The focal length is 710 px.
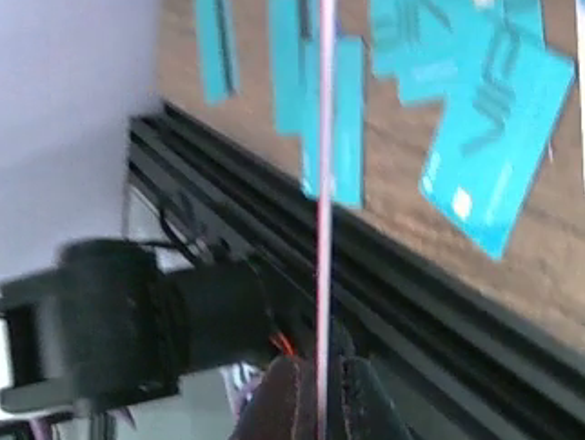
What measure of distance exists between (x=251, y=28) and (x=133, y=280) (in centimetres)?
18.0

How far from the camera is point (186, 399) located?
60.1 cm

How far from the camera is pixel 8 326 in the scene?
1.203ft

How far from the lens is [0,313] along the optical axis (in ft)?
1.209

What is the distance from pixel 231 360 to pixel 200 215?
0.139 meters

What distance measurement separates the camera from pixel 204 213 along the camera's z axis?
1.714 ft

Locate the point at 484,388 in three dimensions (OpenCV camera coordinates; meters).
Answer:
(0.080, 0.070, 0.302)

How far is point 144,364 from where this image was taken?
37.0 cm

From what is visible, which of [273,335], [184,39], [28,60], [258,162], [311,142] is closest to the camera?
[311,142]

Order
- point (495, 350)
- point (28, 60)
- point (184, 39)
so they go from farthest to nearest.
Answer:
point (28, 60) → point (184, 39) → point (495, 350)

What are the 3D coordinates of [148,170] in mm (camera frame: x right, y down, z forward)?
(-130, -46, 640)

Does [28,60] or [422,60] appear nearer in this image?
[422,60]

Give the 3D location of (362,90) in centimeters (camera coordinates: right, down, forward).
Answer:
(3.5, -6.5, 35.0)

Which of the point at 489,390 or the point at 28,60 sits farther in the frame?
the point at 28,60

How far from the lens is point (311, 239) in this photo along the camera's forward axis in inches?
16.16

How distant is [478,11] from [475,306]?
12.3cm

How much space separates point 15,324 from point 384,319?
186 mm

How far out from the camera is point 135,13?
64.5 cm

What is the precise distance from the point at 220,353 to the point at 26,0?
14.57 inches

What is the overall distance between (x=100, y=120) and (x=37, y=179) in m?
0.078

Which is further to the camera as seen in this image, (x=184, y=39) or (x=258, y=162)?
(x=184, y=39)

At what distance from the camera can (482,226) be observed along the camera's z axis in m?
0.289

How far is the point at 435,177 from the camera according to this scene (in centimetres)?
31.1
